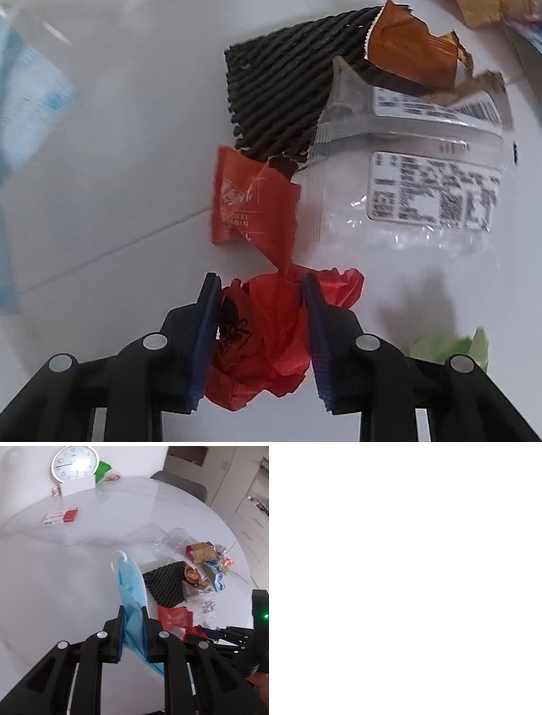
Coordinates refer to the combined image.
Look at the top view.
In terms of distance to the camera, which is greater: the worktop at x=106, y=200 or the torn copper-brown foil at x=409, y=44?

worktop

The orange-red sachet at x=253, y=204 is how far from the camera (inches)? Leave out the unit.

5.5

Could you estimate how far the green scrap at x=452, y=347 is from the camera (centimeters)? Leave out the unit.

11.3

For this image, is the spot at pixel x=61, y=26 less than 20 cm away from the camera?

No.

